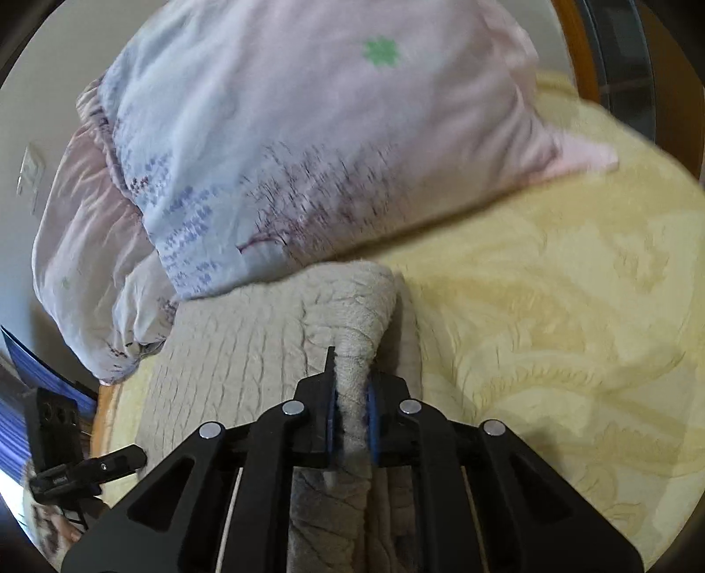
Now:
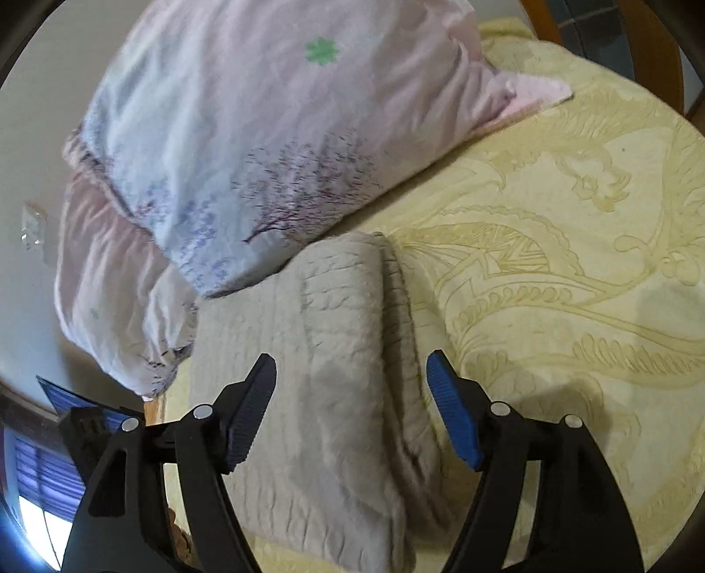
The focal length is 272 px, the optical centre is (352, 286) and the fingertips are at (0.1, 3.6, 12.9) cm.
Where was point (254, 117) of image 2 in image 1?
[284, 106]
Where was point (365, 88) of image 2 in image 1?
[420, 104]
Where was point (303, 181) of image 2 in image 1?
[322, 193]
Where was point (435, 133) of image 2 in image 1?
[480, 174]
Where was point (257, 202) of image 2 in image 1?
[263, 206]
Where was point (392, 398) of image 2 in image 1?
[386, 475]
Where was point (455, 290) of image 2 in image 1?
[479, 358]
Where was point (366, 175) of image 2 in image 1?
[395, 204]
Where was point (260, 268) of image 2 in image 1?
[247, 283]
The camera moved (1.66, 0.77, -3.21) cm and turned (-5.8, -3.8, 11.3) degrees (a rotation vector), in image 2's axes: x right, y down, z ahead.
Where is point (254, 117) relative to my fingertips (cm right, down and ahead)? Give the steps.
Match in image 1: (284, 106)
Lens distortion: too large to triangulate
Depth ≈ 16.6 cm
Right of the camera ≈ -7.4 cm
Down from the camera ≈ -12.7 cm
From the fingertips = (right, down, depth) - fingertips = (-7.4, -12.7, 16.6) - (0.1, 3.6, 12.9) = (-7.5, -16.3, 3.7) cm
Would the fingertips close on that exact spot? no
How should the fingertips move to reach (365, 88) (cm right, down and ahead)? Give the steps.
Match in image 1: (420, 104)
Lens distortion: too large to triangulate
Depth ≈ 15.2 cm
Right of the camera ≈ 0.9 cm
Down from the camera ≈ -13.7 cm
From the fingertips = (right, down, depth) - fingertips = (0.9, -13.7, 15.2) - (0.1, 3.6, 12.9) = (0.8, -17.3, 2.3) cm
Would the fingertips close on that exact spot? no
